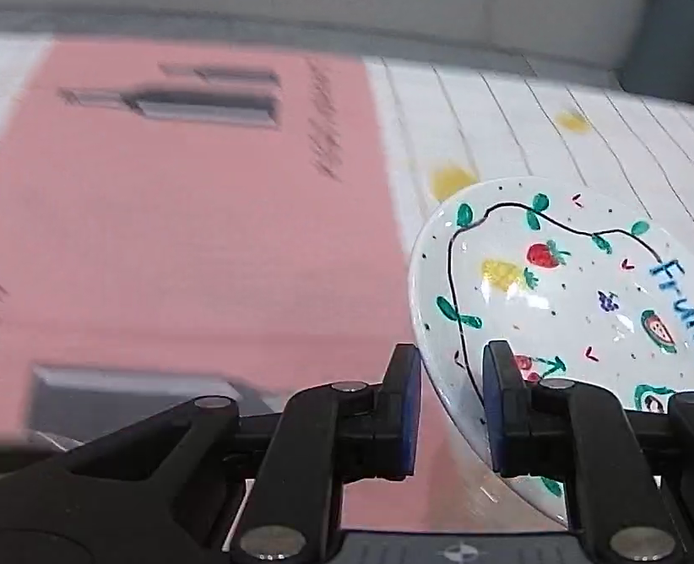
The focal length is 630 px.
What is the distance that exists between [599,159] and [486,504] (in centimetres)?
34.7

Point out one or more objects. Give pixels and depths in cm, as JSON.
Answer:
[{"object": "white plate", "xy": [576, 296], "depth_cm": 19.6}, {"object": "grey bin", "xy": [685, 26], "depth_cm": 133.7}, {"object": "pink printed mat", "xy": [170, 254], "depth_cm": 35.2}]

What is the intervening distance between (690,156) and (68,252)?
1.807 ft

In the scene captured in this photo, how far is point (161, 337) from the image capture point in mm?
313

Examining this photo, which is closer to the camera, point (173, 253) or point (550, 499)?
point (550, 499)

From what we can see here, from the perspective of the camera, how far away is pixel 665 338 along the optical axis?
7.54 inches

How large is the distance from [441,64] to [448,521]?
1.36 m

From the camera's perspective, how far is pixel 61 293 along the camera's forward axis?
12.52 inches

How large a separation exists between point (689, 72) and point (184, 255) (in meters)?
1.54

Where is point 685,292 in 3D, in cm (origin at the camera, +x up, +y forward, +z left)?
(-0.6, 19.9, -11.8)

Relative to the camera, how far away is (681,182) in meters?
0.51

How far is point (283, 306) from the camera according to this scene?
341 millimetres

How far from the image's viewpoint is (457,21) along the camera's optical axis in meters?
1.50

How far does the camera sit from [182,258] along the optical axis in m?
0.35

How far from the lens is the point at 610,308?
19.6 cm

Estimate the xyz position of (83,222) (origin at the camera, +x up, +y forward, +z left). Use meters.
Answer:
(0.031, 0.354, 0.160)

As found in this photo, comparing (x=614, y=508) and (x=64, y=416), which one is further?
(x=64, y=416)
